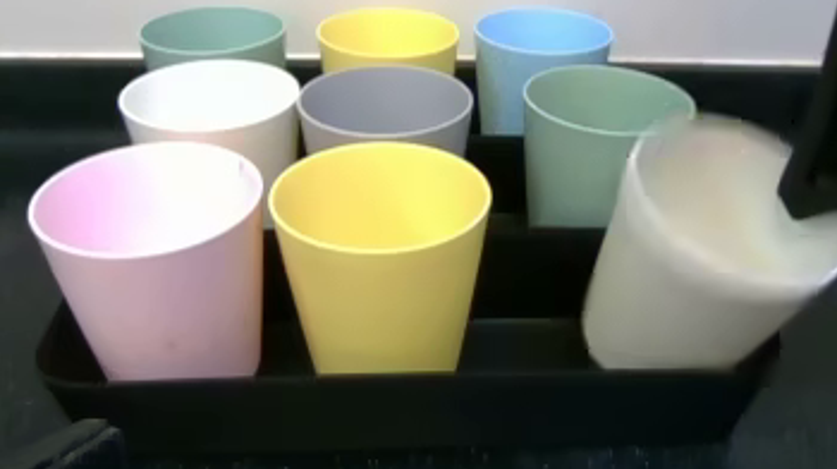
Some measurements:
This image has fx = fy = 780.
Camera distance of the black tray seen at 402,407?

approximately 0.279 m

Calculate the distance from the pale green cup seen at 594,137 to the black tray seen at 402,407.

approximately 0.143 m

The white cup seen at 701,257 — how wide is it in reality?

approximately 0.071 m

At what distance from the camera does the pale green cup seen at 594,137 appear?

approximately 0.335 m

